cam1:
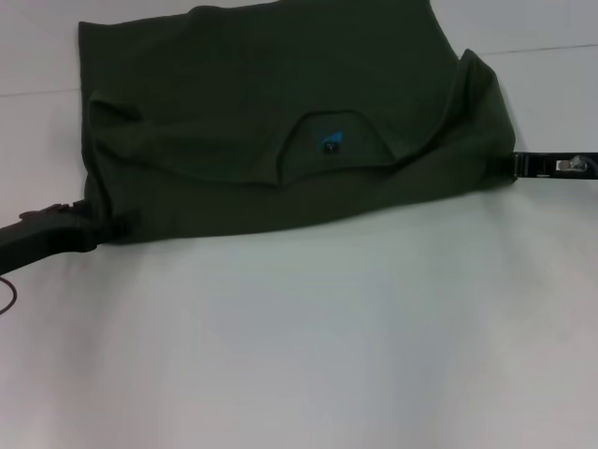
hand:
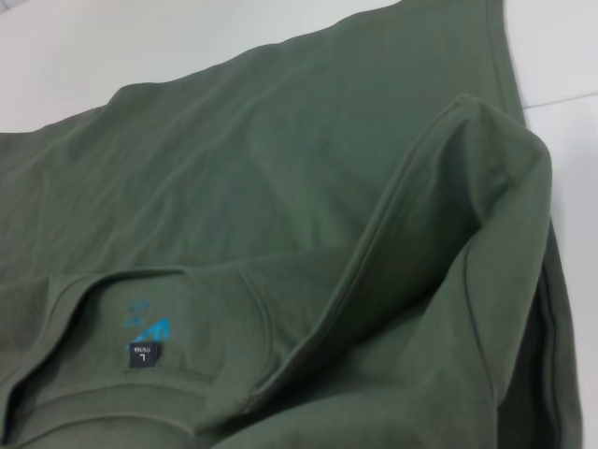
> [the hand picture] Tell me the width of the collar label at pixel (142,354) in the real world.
~1.4 cm
